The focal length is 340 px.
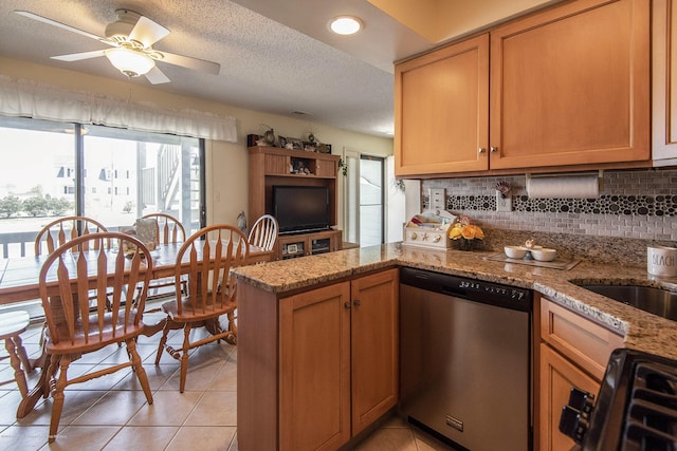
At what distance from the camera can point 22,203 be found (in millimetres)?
3045

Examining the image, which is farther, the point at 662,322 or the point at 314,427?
the point at 314,427

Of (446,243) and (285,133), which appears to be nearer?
(446,243)

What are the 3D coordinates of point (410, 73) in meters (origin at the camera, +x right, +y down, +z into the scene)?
(0.43, -0.90, 1.99)

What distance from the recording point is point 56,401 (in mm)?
1653

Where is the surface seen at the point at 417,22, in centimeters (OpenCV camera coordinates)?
(39, -101, 168)

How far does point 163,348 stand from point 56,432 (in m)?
0.72

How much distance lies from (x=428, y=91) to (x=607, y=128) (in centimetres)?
88

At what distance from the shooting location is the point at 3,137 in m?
2.93

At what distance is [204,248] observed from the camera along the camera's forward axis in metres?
2.14

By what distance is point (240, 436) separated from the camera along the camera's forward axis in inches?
56.9

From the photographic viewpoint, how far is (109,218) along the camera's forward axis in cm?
351

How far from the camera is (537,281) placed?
1.28 meters

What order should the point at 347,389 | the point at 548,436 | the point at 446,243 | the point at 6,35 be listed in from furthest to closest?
the point at 6,35
the point at 446,243
the point at 347,389
the point at 548,436

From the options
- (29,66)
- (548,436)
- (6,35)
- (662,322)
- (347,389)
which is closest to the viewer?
(662,322)

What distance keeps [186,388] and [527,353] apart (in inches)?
74.8

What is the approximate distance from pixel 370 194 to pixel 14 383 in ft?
17.5

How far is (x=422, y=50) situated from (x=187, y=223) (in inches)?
130

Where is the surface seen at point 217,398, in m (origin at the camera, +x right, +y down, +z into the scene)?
(-0.71, 1.01, 1.98)

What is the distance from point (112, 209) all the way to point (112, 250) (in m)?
1.07

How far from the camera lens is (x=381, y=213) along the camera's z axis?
675cm

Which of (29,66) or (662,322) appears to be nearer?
(662,322)

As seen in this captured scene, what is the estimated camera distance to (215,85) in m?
3.45
